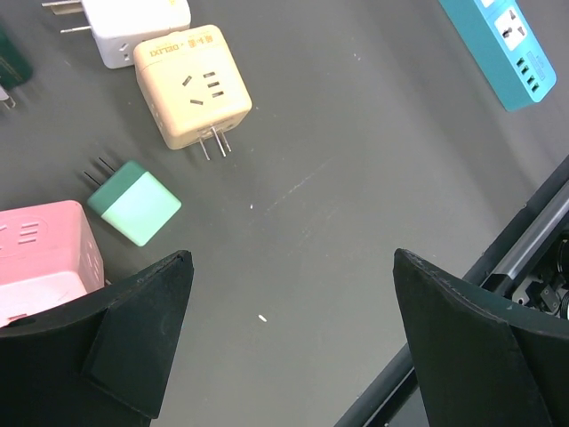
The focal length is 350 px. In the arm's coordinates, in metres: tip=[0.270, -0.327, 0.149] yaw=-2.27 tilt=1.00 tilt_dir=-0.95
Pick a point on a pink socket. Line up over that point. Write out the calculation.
Pink socket: at (50, 255)
Spot straight below the gripper: (233, 251)
Gap right in the image ≈ -0.104 m
Gap up in the image ≈ 0.001 m
Image right, in the arm's axes = (cos(yaw), sin(yaw)) = (cos(-2.27), sin(-2.27)) = (-0.644, -0.765)
Image up, in the arm's axes = (-sin(yaw), cos(yaw)) = (0.765, -0.644)
Move = gap right × image right + gap up × image up = -0.104 × (-0.644, -0.765) + 0.001 × (0.765, -0.644) = (0.068, 0.079) m
New position = tip + move = (0.270, -0.327) + (0.068, 0.079) = (0.338, -0.248) m
Length of the move = √(0.068² + 0.079²) = 0.104 m
Lined up before moving (within 0.02 m)? 0.104 ≥ 0.02, so no
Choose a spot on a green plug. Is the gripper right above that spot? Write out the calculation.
Green plug: at (133, 202)
Spot straight below the gripper: (233, 251)
Gap right in the image ≈ -0.071 m
Gap up in the image ≈ 0.033 m
Image right, in the arm's axes = (cos(yaw), sin(yaw)) = (cos(-2.27), sin(-2.27)) = (-0.644, -0.765)
Image up, in the arm's axes = (-sin(yaw), cos(yaw)) = (0.765, -0.644)
Move = gap right × image right + gap up × image up = -0.071 × (-0.644, -0.765) + 0.033 × (0.765, -0.644) = (0.071, 0.033) m
New position = tip + move = (0.270, -0.327) + (0.071, 0.033) = (0.341, -0.294) m
Length of the move = √(0.071² + 0.033²) = 0.078 m
Lined up (within 0.02 m)? 0.078 ≥ 0.02, so no
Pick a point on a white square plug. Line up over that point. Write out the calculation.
White square plug: at (190, 82)
Spot straight below the gripper: (233, 251)
Gap right in the image ≈ -0.039 m
Gap up in the image ≈ 0.103 m
Image right, in the arm's axes = (cos(yaw), sin(yaw)) = (cos(-2.27), sin(-2.27)) = (-0.644, -0.765)
Image up, in the arm's axes = (-sin(yaw), cos(yaw)) = (0.765, -0.644)
Move = gap right × image right + gap up × image up = -0.039 × (-0.644, -0.765) + 0.103 × (0.765, -0.644) = (0.104, -0.036) m
New position = tip + move = (0.270, -0.327) + (0.104, -0.036) = (0.374, -0.363) m
Length of the move = √(0.104² + (-0.036)²) = 0.110 m
Lined up before moving (within 0.02 m)? 0.110 ≥ 0.02, so no
